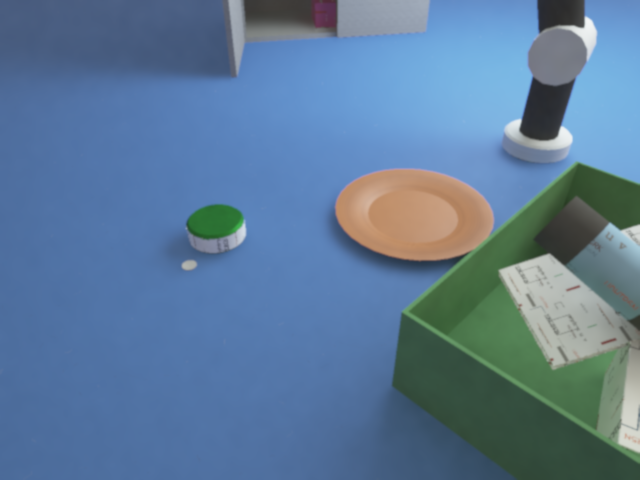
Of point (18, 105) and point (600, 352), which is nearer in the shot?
point (600, 352)

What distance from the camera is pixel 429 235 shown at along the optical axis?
30.85 inches

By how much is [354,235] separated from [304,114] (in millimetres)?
448

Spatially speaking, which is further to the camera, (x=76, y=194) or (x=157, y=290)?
(x=76, y=194)

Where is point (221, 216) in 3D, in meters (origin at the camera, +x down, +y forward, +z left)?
(-0.035, 0.773, 0.147)

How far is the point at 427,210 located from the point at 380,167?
0.505ft

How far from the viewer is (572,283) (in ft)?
1.844

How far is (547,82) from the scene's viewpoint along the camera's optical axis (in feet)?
2.859

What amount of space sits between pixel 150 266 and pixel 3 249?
0.762 feet

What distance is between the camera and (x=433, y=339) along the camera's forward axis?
0.489 m

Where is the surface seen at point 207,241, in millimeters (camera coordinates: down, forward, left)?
(2, 741, 161)

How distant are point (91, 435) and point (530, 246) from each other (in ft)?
1.969

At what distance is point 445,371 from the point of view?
49.9cm

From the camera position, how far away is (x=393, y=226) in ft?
2.630

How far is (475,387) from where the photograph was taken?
1.568 feet

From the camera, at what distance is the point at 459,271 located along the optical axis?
0.562 metres

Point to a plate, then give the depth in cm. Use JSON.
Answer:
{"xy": [414, 214], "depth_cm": 82.6}

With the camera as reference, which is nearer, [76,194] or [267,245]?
[267,245]
